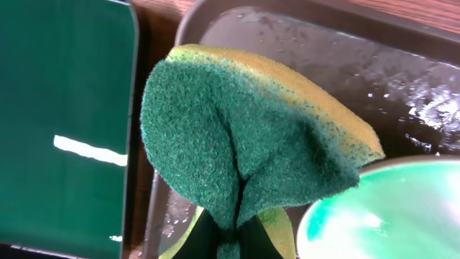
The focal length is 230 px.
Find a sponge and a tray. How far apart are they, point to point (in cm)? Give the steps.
Sponge: pixel (259, 147), depth ≈ 7.1 cm
Tray: pixel (381, 60), depth ≈ 16.3 cm
Offset across the image ≈ 11.2 cm
Depth offset = 16.3 - 7.1 = 9.2 cm
Total distance = √(offset across the image² + depth offset²) = √(11.2² + 9.2²) = 14.5 cm
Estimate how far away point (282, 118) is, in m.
0.07
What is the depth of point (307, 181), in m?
0.07
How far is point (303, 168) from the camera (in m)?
0.07
